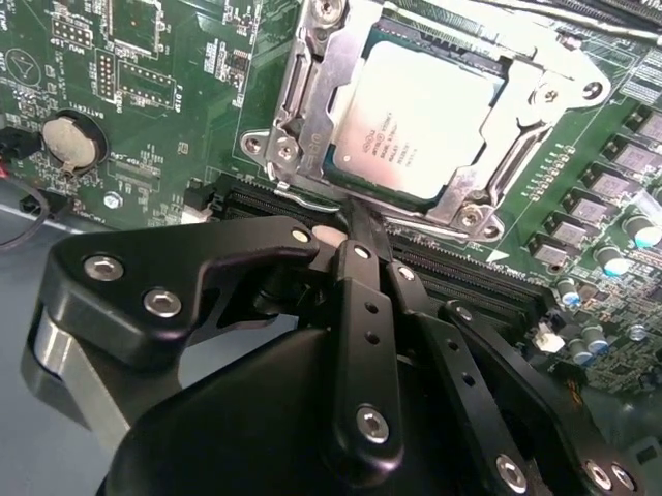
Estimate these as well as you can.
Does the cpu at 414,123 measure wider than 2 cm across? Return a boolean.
True

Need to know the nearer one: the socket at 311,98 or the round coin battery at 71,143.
The socket

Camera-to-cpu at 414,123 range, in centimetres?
12.8 cm

